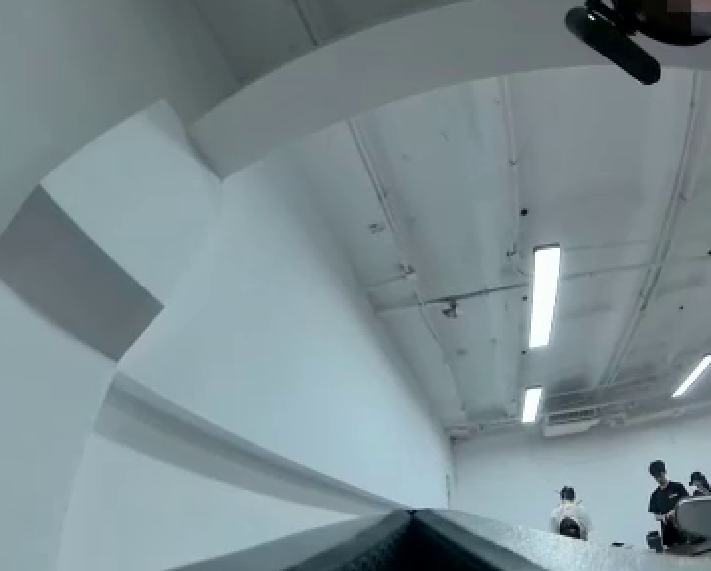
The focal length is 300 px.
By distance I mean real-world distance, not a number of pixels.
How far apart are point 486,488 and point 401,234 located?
4.83 m

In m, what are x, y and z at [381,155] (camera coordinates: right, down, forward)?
(0.162, -0.922, 2.132)

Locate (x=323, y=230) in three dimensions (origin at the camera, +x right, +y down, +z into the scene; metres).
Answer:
(-0.227, -0.390, 2.207)

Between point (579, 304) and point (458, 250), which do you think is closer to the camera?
point (458, 250)

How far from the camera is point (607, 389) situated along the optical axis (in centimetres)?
397.6

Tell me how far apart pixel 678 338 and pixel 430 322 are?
432.5 centimetres

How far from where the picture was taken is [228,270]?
1232 mm

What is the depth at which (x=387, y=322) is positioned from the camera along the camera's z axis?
9.675 feet

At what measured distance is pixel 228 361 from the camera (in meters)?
1.08

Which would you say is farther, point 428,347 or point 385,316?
point 428,347

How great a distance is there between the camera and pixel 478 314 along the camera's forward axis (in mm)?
3064

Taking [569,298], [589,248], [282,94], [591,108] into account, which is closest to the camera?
[282,94]

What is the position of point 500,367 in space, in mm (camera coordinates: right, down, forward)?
(1973, 1070, 3669)

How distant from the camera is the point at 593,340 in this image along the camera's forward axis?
3265 mm

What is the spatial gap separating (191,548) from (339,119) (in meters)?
1.48

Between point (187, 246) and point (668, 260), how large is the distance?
424.2cm

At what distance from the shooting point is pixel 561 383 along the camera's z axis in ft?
13.04

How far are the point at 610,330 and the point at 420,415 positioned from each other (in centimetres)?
284.4

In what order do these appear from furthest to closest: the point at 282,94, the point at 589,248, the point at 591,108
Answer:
the point at 589,248 → the point at 591,108 → the point at 282,94

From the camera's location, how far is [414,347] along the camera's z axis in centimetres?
318.8

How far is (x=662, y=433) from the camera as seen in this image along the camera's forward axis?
10.945 feet

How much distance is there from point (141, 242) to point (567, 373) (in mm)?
5105
